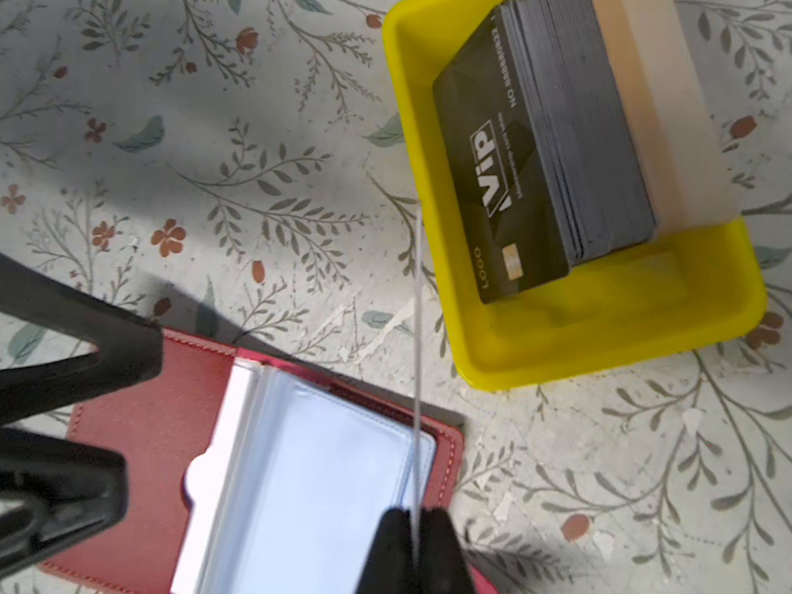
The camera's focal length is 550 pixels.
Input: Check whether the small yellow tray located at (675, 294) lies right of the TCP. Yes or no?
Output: Yes
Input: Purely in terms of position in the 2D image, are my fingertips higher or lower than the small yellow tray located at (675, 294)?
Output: Lower
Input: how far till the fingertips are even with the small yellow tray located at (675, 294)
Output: 105 mm
